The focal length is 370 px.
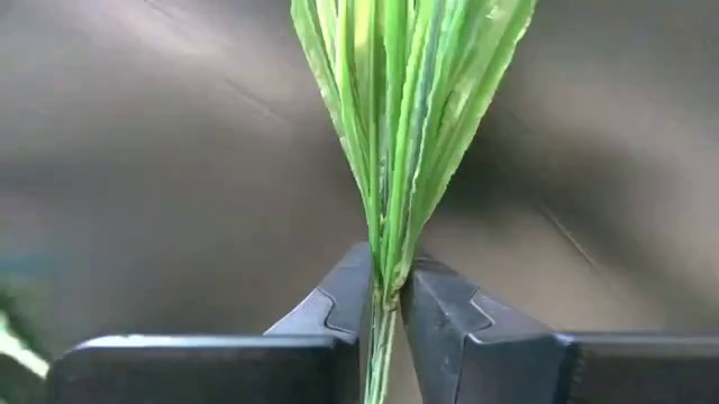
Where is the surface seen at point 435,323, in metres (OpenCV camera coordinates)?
(0.015, 0.025, 0.072)

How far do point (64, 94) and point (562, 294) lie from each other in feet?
0.786

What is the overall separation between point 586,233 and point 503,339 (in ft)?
0.313

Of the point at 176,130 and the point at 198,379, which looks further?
the point at 176,130

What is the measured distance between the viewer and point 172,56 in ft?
0.508

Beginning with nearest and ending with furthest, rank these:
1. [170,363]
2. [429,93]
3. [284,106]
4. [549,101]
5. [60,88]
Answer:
1. [170,363]
2. [429,93]
3. [549,101]
4. [284,106]
5. [60,88]

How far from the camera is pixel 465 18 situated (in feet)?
0.314

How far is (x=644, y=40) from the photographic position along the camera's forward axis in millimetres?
106

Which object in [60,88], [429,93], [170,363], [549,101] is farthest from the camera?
[60,88]

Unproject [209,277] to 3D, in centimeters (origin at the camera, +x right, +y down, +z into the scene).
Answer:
(-7.3, 3.9, 18.0)

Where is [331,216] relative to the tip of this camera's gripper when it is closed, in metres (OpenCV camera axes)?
(-0.021, -0.011, 0.042)

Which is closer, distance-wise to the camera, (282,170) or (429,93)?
(429,93)

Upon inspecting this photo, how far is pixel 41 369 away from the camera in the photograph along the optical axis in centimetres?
24.1

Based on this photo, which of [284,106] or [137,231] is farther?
[137,231]

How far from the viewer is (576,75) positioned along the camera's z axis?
113mm

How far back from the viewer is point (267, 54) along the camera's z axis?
0.465ft

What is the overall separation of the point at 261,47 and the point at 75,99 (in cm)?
10.6

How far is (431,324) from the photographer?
74 mm

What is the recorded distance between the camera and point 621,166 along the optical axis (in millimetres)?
116

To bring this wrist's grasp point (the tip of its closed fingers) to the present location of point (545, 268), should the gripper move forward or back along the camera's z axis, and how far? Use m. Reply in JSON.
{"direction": "forward", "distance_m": 0.022}

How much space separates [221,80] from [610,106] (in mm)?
142

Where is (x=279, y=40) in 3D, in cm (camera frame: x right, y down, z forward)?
(-3.0, -6.0, 13.9)

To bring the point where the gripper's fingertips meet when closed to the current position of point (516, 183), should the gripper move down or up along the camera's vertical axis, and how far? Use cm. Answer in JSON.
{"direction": "up", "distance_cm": 2.4}

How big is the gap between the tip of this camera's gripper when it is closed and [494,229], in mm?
47

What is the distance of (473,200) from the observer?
13.3cm

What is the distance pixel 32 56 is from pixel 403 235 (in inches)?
8.09

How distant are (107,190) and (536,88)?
20.1 cm
